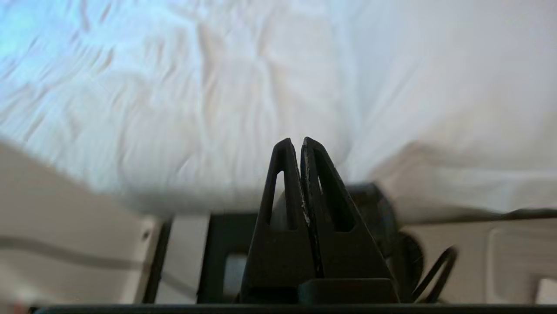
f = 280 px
Distance, the surface at (132, 218) to the surface at (499, 71)? 0.462 meters
If I'm looking through this camera, how far away is the surface at (61, 136)? 0.605 meters
Work out how far the surface at (132, 218) is from the camera's viewpoint. 0.374 meters
Work out how far the surface at (428, 168) is from the camera's viewpoint. 0.288 meters
